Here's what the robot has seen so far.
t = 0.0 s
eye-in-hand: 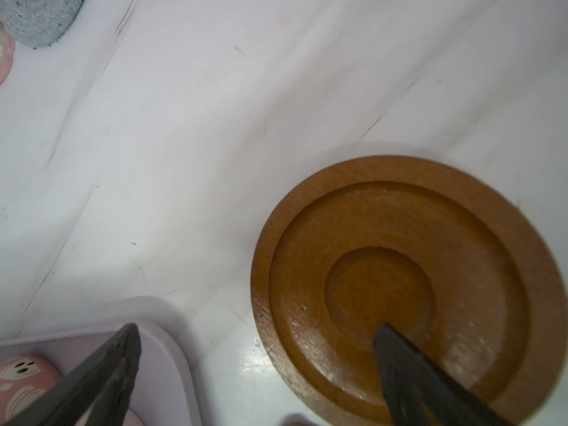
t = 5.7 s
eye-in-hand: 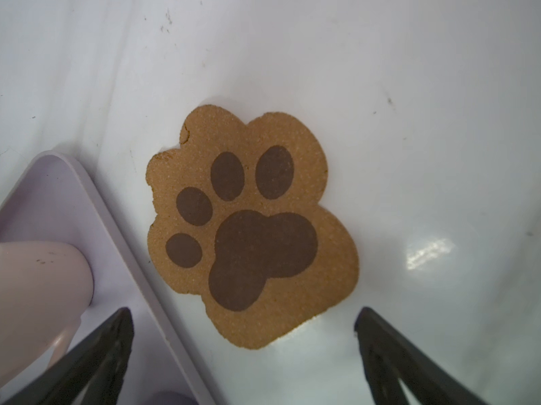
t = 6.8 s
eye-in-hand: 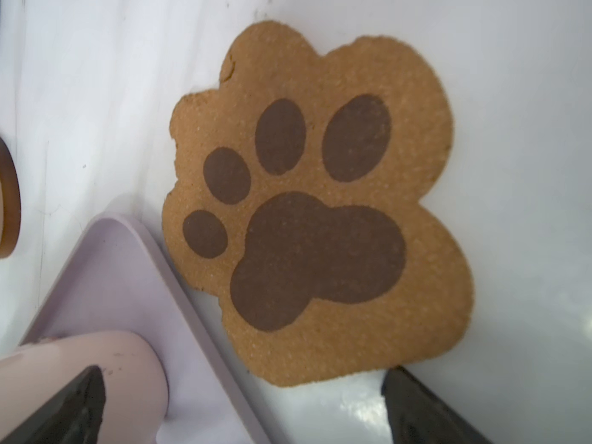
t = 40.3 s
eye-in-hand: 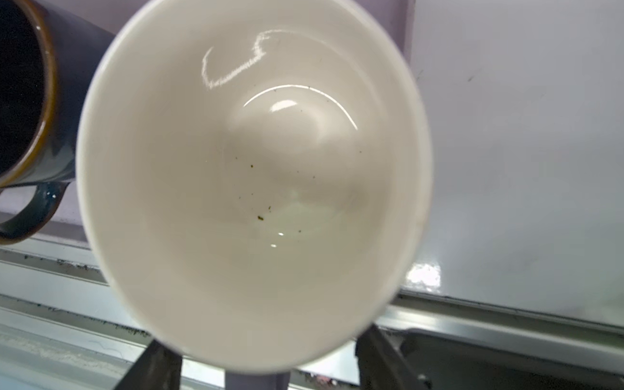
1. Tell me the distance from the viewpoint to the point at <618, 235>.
0.150 meters.
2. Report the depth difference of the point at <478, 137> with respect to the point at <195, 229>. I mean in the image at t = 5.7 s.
-0.032 meters.
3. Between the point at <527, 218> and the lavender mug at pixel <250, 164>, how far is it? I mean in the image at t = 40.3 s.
0.121 meters.
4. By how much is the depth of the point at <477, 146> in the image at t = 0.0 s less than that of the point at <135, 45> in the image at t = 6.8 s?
0.031 meters.
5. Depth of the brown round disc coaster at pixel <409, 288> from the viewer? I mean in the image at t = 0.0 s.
0.105 meters.
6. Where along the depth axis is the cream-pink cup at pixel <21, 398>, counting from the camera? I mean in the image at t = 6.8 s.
0.086 meters.
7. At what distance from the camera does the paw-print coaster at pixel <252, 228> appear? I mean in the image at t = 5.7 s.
0.125 meters.
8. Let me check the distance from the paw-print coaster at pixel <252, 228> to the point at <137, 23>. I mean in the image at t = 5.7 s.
0.139 meters.
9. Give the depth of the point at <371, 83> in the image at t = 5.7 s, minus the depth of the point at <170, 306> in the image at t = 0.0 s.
-0.034 meters.
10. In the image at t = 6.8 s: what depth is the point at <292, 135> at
0.108 meters.
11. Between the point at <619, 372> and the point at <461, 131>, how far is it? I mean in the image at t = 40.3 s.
0.107 meters.
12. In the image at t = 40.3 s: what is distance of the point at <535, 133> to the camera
0.147 meters.
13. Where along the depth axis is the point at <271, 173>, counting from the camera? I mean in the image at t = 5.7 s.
0.119 meters.
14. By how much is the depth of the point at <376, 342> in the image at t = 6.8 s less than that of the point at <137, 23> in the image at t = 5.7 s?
0.023 meters.
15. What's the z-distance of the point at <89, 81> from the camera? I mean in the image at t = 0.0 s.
0.143 meters.
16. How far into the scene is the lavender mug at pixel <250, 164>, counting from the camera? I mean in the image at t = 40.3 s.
0.149 meters.
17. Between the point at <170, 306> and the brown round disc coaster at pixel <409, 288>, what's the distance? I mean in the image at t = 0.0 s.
0.127 meters.
